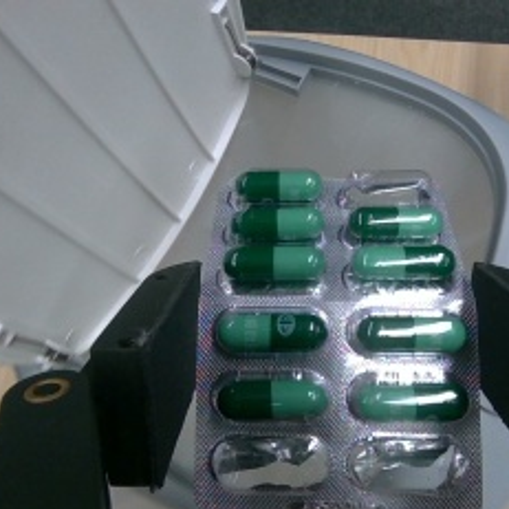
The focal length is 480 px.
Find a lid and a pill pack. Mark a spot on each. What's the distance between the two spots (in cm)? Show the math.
Lid: pixel (31, 122), depth ≈ 14.0 cm
Pill pack: pixel (340, 428), depth ≈ 7.9 cm
Offset across the image ≈ 10.9 cm
Depth offset = 14.0 - 7.9 = 6.1 cm
Straight-line distance = sqrt(offset across the image^2 + depth offset^2) = sqrt(10.9^2 + 6.1^2) = 12.5 cm
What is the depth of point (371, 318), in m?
0.082
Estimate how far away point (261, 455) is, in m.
0.079
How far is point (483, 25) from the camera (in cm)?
122.8
